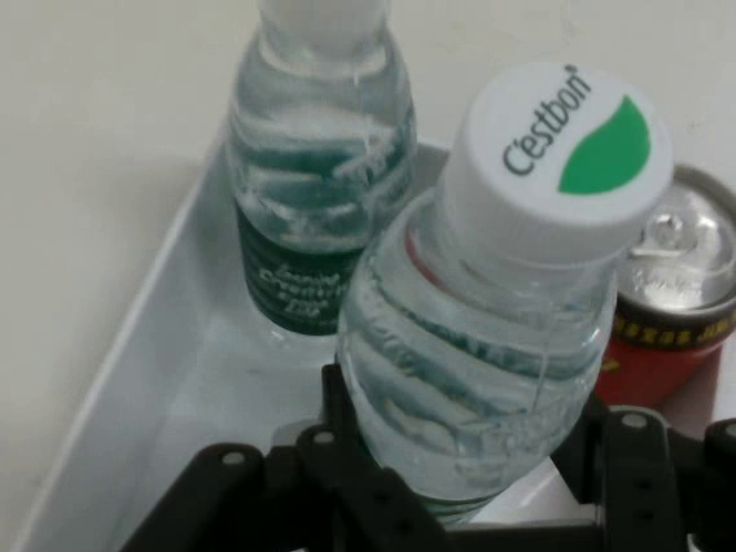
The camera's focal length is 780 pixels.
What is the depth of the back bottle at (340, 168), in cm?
23.4
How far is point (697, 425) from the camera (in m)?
0.26
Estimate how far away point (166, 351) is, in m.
0.30
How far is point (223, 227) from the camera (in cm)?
31.4
